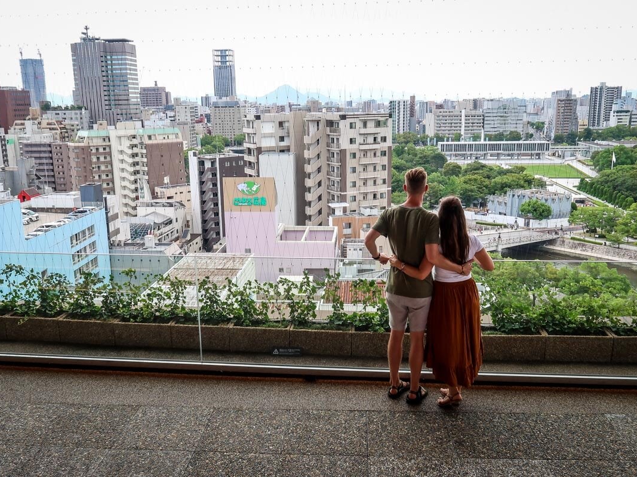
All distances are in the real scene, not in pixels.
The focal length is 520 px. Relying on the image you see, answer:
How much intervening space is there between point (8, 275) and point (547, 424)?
286 centimetres

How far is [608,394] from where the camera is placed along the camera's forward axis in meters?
2.40

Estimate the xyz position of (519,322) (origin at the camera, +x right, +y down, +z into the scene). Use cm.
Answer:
(103, 43, 269)

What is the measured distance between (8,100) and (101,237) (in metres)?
16.0

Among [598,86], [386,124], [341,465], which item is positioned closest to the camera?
[341,465]

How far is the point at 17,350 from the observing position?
2.82 metres

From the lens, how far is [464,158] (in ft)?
64.1

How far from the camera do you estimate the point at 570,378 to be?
97.1 inches

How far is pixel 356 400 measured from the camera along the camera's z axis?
2333mm

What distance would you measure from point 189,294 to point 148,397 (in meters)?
0.61

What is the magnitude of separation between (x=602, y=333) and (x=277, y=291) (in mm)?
1660

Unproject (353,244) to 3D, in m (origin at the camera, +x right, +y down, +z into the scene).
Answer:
(1.20, 0.22, 18.15)

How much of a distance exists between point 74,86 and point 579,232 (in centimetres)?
2357

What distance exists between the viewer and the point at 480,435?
2058 mm

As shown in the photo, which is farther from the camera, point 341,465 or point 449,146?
point 449,146

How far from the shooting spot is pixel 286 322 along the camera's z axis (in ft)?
9.07

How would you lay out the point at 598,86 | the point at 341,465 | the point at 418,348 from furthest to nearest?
the point at 598,86, the point at 418,348, the point at 341,465

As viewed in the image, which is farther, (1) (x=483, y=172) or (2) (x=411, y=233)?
(1) (x=483, y=172)

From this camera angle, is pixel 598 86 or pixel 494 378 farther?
pixel 598 86

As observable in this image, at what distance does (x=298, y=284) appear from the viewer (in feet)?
9.12

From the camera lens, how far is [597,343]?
2.59 metres

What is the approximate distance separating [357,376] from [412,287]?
2.01 feet

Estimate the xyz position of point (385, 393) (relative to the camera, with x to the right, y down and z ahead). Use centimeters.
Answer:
(31, 71, 240)
